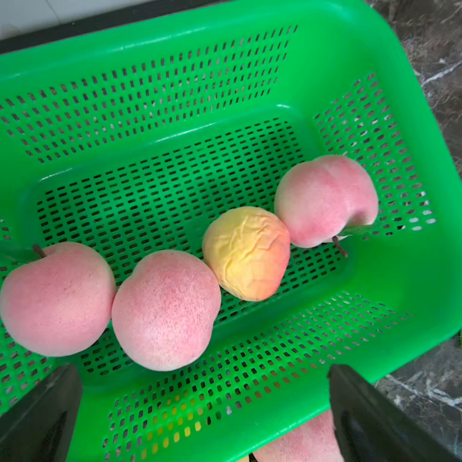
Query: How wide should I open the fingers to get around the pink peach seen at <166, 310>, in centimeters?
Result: 7.1
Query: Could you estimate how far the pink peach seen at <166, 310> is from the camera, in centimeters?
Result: 17.3
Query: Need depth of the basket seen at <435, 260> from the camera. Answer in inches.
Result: 8.2
